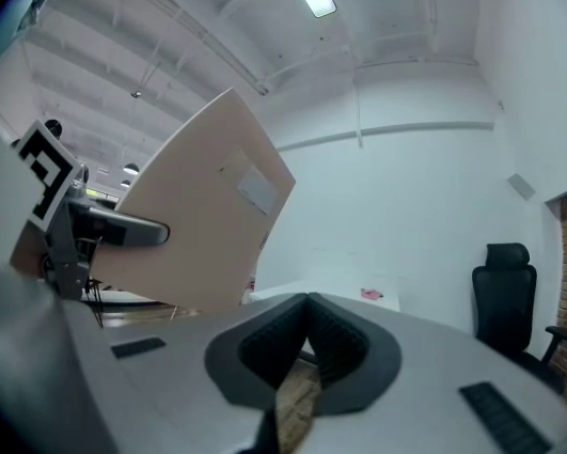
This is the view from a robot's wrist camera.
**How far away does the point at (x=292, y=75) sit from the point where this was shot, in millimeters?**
It's about 1886 millimeters away.

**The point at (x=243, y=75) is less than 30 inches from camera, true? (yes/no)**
no

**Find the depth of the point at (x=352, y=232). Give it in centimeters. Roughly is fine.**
I'd say 121 centimeters.

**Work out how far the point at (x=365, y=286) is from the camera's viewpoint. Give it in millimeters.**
Around 1089 millimeters.

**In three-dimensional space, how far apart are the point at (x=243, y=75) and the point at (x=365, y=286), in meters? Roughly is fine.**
Somewhere around 3.09 meters.

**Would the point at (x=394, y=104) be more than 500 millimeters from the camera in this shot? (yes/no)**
yes

